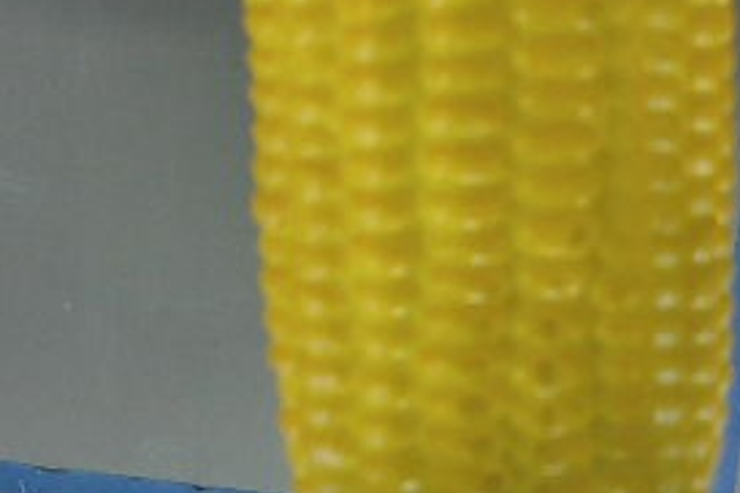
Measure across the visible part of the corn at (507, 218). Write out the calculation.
True size ≈ 4.3 cm
Endpoints: (258, 218), (730, 218)
Size in pixels = 730 − 258 = 472 px
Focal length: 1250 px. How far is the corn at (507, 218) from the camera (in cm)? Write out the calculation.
Distance from the camera = focal length × true size ÷ size in pixels = 1250 × 4.3 ÷ 472 = 11.4 cm
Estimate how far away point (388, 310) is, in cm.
11.0
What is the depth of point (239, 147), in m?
0.298
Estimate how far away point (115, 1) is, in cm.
29.1
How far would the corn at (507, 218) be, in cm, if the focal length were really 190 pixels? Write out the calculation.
Distance from the camera = focal length × true size ÷ size in pixels = 190 × 4.3 ÷ 472 = 1.7 cm
